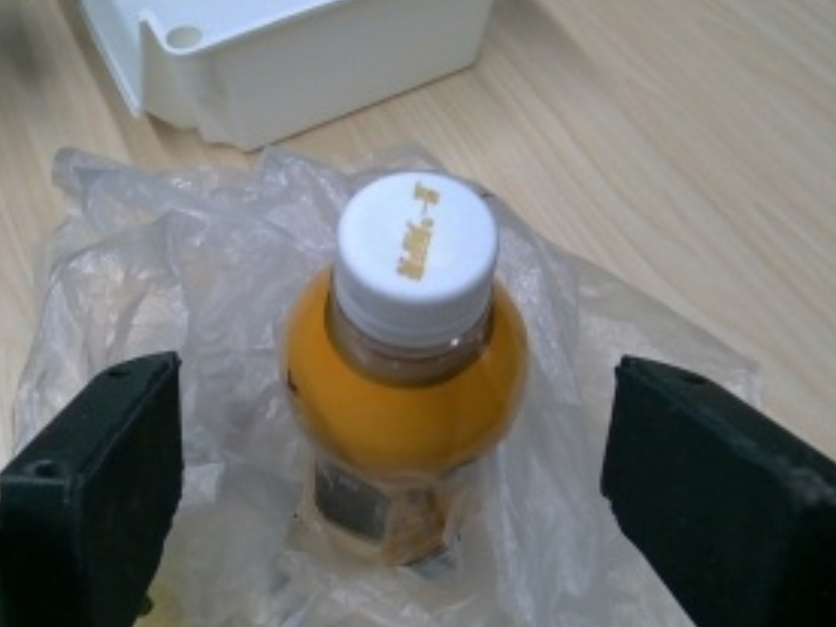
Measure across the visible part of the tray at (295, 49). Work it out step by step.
True size ≈ 19.6 cm
Edge pixels: (107, 65), (467, 65)
Size in the image = 467 - 107 = 360 px
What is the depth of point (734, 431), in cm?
7.5
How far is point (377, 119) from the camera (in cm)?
35.9
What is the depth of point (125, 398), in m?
0.083
